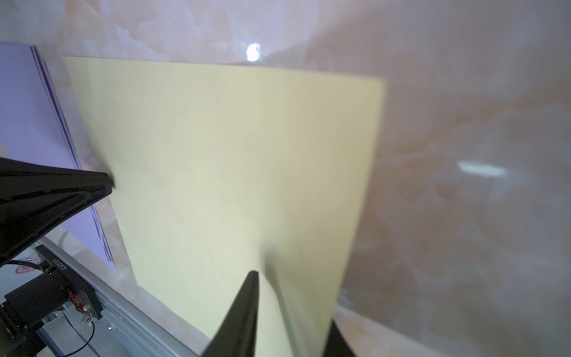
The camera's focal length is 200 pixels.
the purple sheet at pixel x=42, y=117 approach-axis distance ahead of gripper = 10.7 centimetres
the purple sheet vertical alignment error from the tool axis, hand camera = up: 5.1 centimetres
